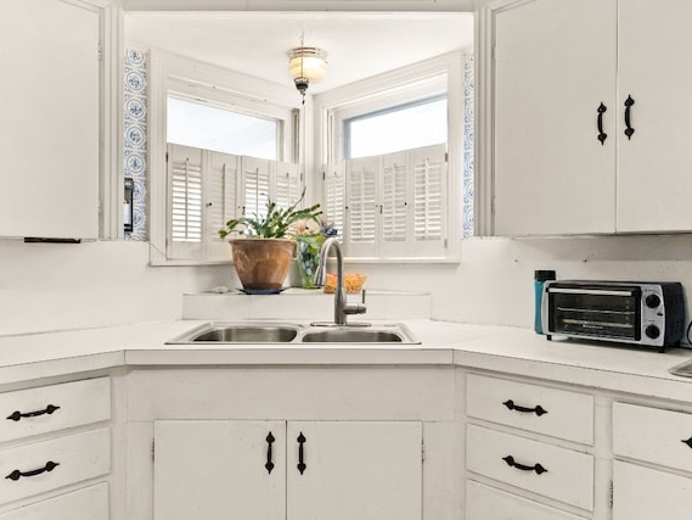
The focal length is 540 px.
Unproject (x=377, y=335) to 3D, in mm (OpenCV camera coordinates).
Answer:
(129, 308, 2195)

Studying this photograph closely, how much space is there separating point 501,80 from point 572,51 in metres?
0.26

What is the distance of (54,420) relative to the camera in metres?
1.55

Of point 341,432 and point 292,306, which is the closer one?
point 341,432

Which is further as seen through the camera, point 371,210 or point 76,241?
point 371,210

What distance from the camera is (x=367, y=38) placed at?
2299mm

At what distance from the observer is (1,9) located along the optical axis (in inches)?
65.7

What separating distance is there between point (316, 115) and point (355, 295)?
1107 millimetres

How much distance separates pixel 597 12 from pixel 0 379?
2.06m

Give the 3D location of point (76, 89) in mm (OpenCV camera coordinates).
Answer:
(-930, -587, 1851)

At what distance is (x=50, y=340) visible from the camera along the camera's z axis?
1888 millimetres

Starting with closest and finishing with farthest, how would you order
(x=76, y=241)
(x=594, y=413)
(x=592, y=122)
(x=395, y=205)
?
(x=594, y=413)
(x=592, y=122)
(x=76, y=241)
(x=395, y=205)

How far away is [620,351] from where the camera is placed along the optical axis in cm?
170

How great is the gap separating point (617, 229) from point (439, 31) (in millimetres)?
1123

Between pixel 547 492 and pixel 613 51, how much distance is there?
1331 millimetres

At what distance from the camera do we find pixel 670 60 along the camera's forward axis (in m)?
1.55

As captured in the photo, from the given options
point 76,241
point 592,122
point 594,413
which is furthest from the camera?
point 76,241

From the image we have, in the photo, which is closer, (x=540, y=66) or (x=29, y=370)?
(x=29, y=370)

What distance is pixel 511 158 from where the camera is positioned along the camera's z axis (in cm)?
191

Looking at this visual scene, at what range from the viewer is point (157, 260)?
7.88 ft

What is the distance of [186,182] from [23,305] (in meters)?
0.87

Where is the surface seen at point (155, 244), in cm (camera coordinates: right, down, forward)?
(-85, -7, 240)

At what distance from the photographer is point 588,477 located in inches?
56.9
